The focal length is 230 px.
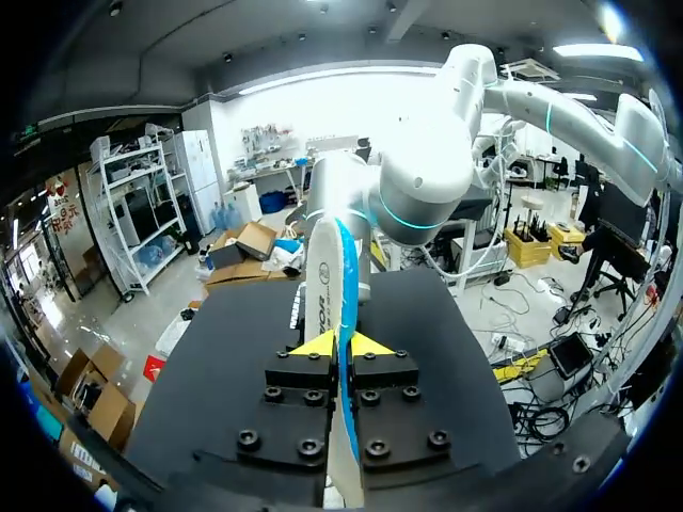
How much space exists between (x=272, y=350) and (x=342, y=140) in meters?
4.372

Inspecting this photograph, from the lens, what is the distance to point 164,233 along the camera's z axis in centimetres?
254.3

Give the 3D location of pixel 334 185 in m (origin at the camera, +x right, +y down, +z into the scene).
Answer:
(-0.013, -0.092, 0.308)

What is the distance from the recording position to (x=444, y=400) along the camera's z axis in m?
0.270

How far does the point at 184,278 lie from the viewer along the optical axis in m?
2.248

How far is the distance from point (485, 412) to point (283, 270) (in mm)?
1048

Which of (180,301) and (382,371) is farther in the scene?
(180,301)

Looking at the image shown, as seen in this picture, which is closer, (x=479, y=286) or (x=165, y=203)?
(x=479, y=286)

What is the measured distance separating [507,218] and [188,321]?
2.861 m

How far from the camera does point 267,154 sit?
4178 mm

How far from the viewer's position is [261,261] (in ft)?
4.045

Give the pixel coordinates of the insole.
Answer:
[326, 282]

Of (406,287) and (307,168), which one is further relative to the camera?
(307,168)

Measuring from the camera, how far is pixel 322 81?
3540 millimetres

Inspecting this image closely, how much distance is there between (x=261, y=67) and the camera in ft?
9.831

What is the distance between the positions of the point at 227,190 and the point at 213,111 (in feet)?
5.677

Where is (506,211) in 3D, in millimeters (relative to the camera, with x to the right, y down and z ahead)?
(1619, -385, 1800)

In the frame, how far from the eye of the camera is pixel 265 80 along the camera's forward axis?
10.736ft
